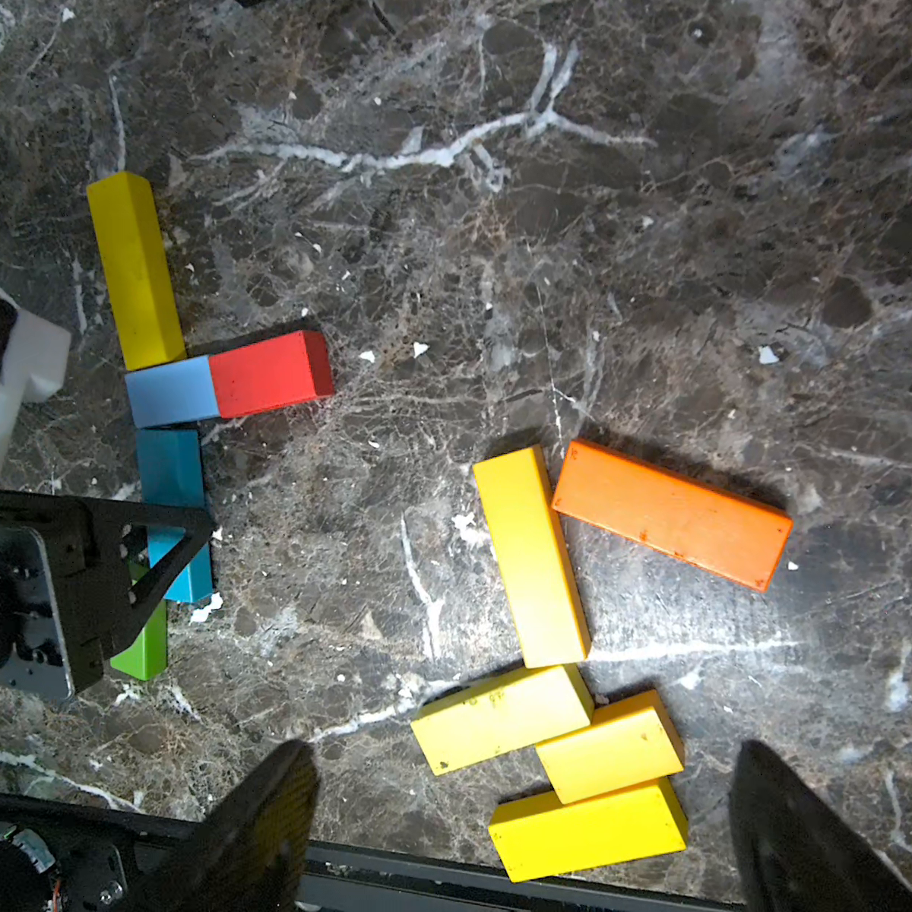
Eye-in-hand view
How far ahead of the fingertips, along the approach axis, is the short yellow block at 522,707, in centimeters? 10.0 centimeters
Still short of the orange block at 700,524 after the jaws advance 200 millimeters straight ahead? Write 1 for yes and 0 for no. 0
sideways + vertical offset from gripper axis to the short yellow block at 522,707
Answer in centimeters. right 0.1 centimeters, down 10.8 centimeters
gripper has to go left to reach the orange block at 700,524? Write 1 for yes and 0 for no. 0
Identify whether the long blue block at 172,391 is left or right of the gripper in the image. left
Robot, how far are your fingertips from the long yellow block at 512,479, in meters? 0.131 meters
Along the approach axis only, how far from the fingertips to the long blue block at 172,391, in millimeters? 188 millimeters
